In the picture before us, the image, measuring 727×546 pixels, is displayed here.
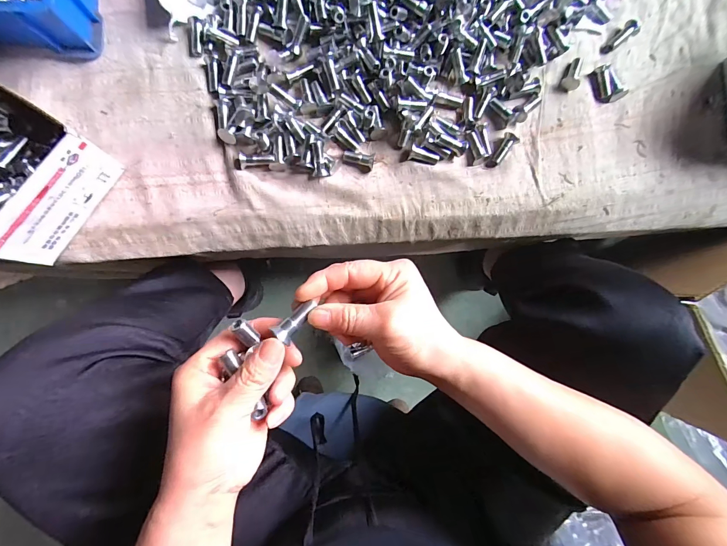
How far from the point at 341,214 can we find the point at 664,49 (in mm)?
460

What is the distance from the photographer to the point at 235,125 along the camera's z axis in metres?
0.370

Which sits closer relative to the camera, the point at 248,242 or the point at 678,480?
the point at 678,480

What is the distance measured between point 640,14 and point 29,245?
728 mm

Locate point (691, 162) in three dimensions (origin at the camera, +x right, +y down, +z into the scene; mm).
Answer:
(401, -136, 420)

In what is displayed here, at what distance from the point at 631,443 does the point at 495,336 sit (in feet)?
0.503

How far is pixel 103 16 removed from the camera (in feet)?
1.223

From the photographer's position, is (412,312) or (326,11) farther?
(326,11)

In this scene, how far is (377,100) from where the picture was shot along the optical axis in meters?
0.388

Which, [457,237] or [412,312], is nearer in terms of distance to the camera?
[412,312]

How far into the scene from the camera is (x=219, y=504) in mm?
213

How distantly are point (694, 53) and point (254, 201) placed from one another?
56.9 cm

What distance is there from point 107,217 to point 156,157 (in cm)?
8.2

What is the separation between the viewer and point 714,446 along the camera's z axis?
1.938ft

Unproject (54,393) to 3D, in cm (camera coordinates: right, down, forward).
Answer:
(-21.5, 8.4, 23.9)

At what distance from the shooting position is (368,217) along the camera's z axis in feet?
1.261

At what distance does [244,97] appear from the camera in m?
0.376

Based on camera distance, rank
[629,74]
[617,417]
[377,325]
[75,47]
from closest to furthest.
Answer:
[377,325], [617,417], [75,47], [629,74]

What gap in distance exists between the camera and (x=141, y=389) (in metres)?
0.281

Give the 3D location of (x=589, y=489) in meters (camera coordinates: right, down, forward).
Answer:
(0.162, 0.155, 0.244)

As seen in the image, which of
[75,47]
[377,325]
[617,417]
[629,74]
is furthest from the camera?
[629,74]

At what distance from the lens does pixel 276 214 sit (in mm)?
372

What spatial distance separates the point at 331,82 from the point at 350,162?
0.087 metres
